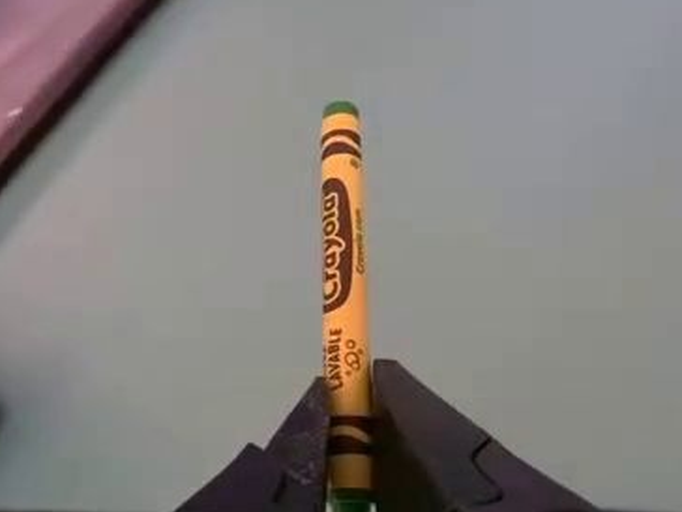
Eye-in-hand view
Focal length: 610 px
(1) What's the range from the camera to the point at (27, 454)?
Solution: 0.253m
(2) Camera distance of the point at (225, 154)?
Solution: 0.322m
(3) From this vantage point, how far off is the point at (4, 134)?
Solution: 0.396m
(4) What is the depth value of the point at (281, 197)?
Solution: 0.297m
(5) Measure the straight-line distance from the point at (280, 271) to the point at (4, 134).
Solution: 0.253m
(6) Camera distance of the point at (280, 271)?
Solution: 0.275m
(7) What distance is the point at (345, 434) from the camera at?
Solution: 0.089m
